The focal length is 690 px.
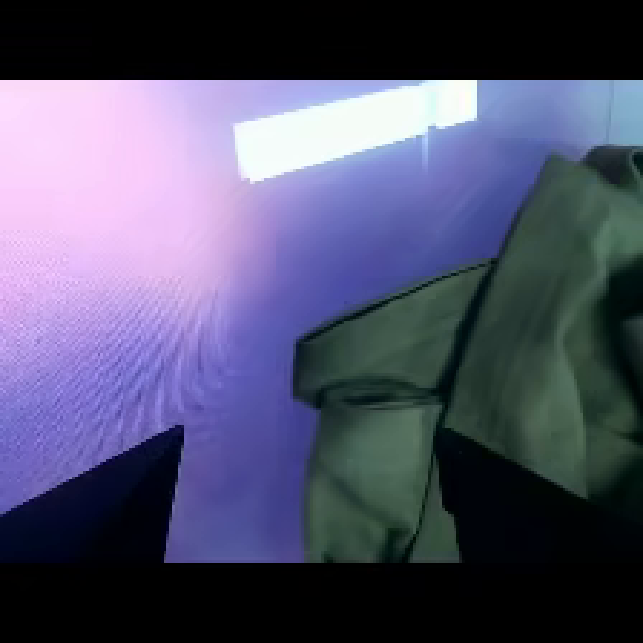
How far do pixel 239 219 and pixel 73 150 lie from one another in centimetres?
5.0

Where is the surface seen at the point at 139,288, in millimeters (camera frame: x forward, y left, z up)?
(179, 42, 12)

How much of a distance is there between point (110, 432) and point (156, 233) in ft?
0.180

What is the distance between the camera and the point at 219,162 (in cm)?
18.4

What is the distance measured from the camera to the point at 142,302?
0.181 m

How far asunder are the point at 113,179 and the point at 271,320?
66mm

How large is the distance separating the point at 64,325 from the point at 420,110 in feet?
0.436

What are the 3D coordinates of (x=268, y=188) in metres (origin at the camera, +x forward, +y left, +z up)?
(0.196, 0.009, 0.041)

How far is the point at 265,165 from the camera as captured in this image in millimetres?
193

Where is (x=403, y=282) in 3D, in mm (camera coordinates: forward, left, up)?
(244, -37, 18)

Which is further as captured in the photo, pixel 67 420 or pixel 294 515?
pixel 294 515

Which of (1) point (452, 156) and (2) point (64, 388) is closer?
(2) point (64, 388)

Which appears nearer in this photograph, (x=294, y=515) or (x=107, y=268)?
(x=107, y=268)

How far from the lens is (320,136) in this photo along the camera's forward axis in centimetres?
20.2

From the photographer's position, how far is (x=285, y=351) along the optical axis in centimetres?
21.8

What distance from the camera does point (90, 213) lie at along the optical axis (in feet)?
0.542

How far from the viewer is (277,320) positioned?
0.212m

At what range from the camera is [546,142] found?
0.276m

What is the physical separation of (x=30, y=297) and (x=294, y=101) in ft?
0.293

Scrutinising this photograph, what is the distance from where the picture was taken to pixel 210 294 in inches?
7.64

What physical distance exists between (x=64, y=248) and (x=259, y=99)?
66 mm
